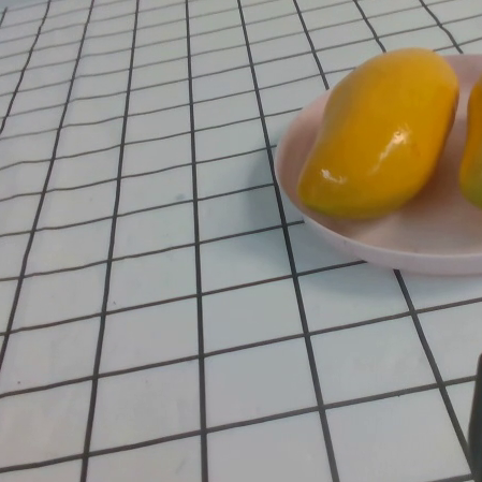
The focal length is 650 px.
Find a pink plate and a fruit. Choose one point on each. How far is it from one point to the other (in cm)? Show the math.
Pink plate: at (439, 234), depth: about 31.6 cm
Fruit: at (390, 113), depth: about 30.4 cm
Offset in the image plane: about 6.2 cm
Depth offset = 31.6 - 30.4 = 1.2 cm
Straight-line distance = sqrt(offset in the image plane^2 + depth offset^2) = sqrt(6.2^2 + 1.2^2) = 6.3 cm
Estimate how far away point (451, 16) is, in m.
0.485
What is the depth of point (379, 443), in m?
0.242
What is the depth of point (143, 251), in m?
0.349
